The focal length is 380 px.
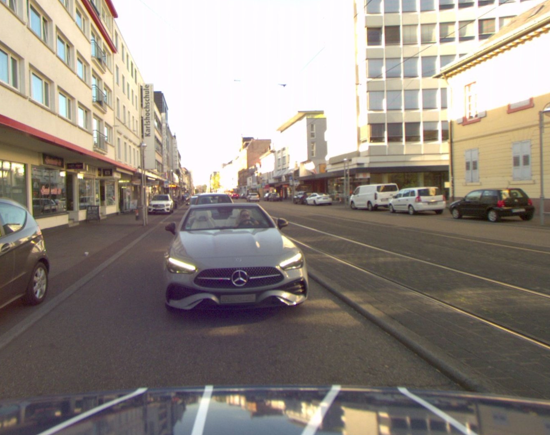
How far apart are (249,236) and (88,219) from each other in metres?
17.1

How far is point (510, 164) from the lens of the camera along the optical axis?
22.5 m

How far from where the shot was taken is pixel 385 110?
39255 millimetres

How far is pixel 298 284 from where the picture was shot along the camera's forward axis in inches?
184

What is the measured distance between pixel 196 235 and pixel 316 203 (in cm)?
3576

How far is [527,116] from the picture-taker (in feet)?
69.8

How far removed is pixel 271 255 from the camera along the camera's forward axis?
193 inches

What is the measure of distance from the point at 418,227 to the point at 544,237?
14.6 feet

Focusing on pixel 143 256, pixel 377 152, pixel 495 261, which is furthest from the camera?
pixel 377 152

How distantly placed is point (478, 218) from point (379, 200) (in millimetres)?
9856

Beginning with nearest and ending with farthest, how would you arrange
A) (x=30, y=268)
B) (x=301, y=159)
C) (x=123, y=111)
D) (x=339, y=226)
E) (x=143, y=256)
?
(x=30, y=268)
(x=143, y=256)
(x=339, y=226)
(x=123, y=111)
(x=301, y=159)

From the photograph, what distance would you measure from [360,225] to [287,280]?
13185 millimetres

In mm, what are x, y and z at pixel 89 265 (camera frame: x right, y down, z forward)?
(-4540, 1171, 8560)

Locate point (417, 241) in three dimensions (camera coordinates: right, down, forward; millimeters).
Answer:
(4019, 665, 12057)

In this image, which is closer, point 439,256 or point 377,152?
point 439,256

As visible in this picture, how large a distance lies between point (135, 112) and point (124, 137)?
703cm

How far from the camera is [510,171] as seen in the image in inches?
886

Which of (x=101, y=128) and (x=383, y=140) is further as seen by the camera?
(x=383, y=140)

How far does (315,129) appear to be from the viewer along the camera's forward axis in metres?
58.9

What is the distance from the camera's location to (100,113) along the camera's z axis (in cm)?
2301

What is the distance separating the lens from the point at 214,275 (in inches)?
170

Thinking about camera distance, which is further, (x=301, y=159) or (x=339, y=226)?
(x=301, y=159)

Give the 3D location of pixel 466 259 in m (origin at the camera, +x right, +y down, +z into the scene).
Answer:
(4.00, 0.88, 9.10)
